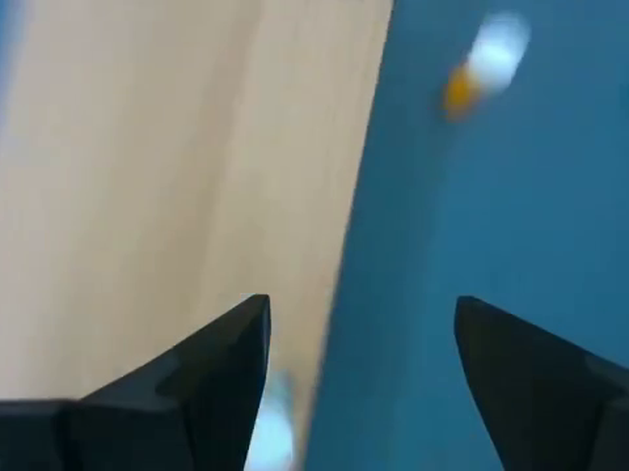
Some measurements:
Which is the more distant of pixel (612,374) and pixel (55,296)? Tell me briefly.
Pixel (55,296).
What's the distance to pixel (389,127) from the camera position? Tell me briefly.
Somewhere near 11.3 in.
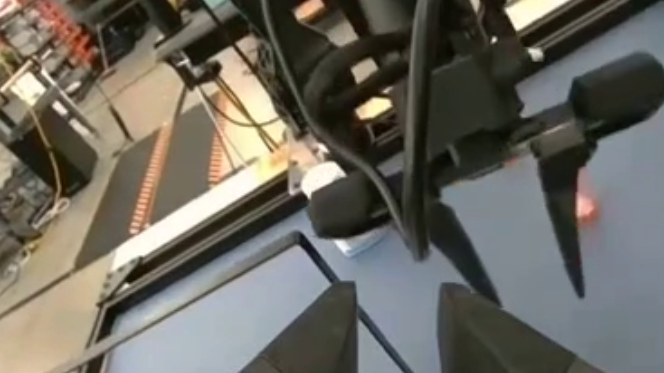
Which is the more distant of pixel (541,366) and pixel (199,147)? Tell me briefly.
Pixel (199,147).
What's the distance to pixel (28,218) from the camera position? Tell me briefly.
Somewhere near 155.8 in.
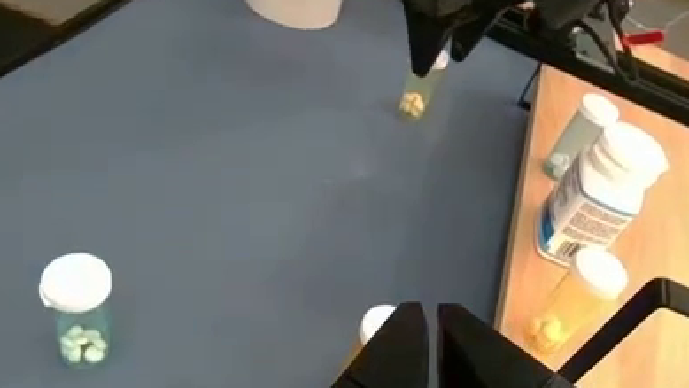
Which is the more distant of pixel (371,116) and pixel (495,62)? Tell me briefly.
Pixel (495,62).
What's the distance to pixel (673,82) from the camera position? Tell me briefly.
Somewhere near 25.7 in.
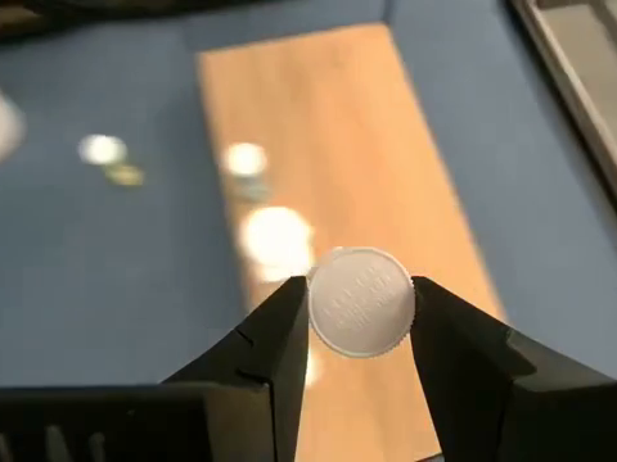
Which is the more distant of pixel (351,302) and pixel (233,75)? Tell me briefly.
Pixel (233,75).
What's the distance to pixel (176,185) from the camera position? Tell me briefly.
Somewhere near 16.6 in.
